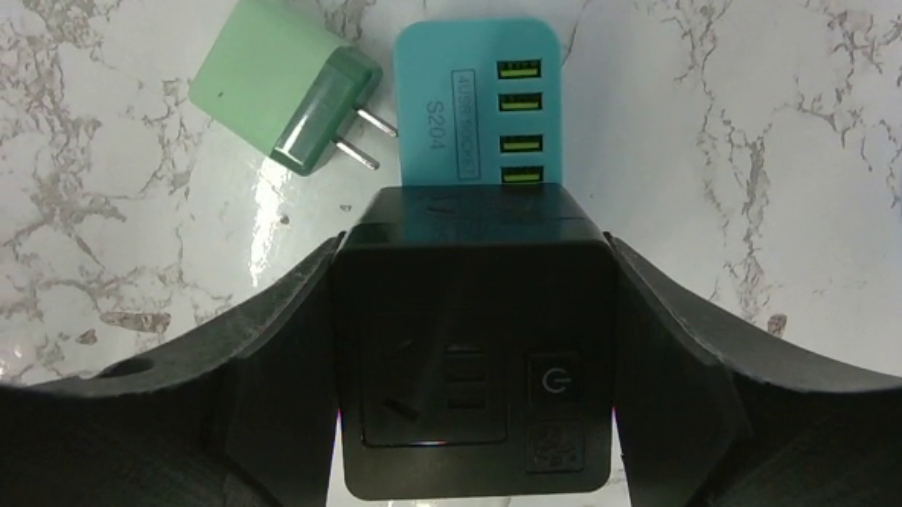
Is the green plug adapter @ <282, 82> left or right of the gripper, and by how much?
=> Left by 5.7 cm.
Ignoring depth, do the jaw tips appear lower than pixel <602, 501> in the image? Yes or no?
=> No.
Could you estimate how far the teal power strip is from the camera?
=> 17.0 cm.
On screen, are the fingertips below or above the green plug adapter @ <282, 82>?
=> Below.
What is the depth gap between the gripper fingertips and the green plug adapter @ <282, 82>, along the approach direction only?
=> 5.3 cm.
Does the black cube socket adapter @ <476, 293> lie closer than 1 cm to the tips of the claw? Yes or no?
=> No.
